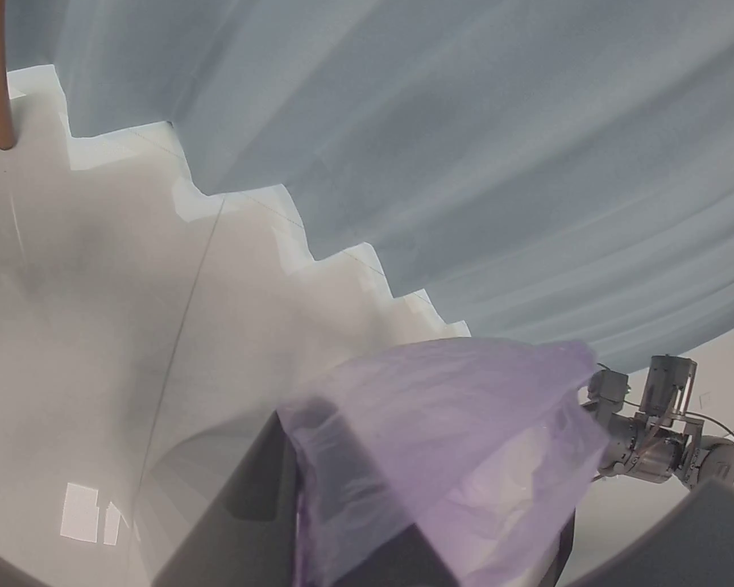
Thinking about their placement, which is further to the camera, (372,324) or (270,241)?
(372,324)

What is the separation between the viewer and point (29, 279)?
0.563 ft

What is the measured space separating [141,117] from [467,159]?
39.4 centimetres

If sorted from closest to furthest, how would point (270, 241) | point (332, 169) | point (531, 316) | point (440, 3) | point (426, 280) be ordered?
point (440, 3) < point (332, 169) < point (270, 241) < point (426, 280) < point (531, 316)

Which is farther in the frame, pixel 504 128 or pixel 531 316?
pixel 531 316

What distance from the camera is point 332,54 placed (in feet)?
0.679

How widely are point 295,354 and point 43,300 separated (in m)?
0.336

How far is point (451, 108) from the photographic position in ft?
0.895

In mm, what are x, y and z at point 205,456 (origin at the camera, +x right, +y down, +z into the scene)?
(-167, 188, 277)

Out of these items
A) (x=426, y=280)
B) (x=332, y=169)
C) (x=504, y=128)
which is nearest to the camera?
(x=504, y=128)

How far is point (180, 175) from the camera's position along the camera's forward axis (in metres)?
0.336

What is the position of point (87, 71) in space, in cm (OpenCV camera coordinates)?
(-25.5, -20.7, 14.5)

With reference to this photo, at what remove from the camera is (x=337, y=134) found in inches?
13.23

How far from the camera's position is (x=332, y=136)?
1.113 ft

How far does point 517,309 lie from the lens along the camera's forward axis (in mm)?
698

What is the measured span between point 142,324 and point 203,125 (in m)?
0.241

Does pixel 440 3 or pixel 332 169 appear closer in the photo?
pixel 440 3

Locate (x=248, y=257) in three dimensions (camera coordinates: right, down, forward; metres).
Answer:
(-0.172, -0.052, 0.405)

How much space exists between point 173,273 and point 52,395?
0.194 m

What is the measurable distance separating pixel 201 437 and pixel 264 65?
392 mm

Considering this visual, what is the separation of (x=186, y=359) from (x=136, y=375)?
0.060 meters

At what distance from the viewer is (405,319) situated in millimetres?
673

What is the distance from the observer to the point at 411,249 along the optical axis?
532 mm
